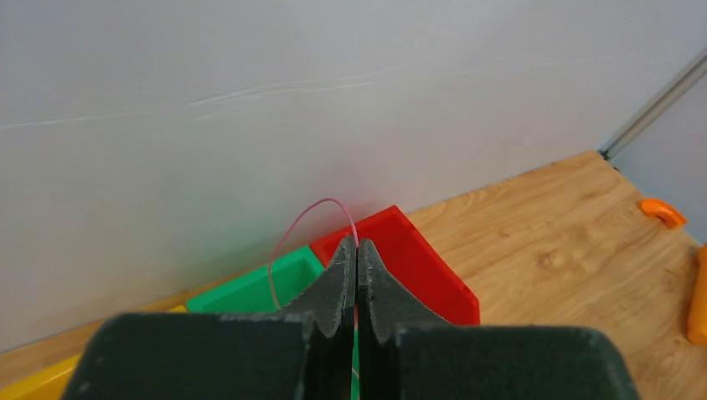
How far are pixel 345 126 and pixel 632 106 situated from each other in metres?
0.685

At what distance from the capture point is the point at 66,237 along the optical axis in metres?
0.252

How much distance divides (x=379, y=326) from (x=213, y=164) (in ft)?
0.769

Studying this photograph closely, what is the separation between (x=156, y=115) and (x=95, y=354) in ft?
0.710

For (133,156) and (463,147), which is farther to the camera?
(463,147)

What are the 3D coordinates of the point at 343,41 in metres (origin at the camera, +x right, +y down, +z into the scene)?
(-0.006, -0.105, 0.244)

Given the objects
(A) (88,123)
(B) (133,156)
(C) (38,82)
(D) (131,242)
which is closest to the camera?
(C) (38,82)

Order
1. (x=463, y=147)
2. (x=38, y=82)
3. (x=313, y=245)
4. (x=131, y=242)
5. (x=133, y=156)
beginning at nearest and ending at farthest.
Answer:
1. (x=38, y=82)
2. (x=133, y=156)
3. (x=131, y=242)
4. (x=313, y=245)
5. (x=463, y=147)

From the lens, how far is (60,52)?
0.169m

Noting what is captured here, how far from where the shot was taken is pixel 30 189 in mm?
213

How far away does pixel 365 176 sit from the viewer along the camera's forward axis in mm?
391

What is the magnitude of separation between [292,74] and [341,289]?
18.9 cm

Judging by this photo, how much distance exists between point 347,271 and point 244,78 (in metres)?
0.169

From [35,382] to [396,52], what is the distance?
339mm

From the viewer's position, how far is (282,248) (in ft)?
1.366

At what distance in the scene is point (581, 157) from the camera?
752mm

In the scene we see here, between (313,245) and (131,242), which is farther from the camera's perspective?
(313,245)

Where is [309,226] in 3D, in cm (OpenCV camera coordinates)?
(-4.8, 2.9, 40.9)

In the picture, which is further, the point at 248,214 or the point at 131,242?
the point at 248,214

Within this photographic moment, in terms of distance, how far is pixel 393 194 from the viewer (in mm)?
456

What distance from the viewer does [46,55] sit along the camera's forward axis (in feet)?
0.551

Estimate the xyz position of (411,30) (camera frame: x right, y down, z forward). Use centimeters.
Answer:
(4.2, -12.4, 26.6)

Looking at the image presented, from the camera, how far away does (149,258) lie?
0.314 metres
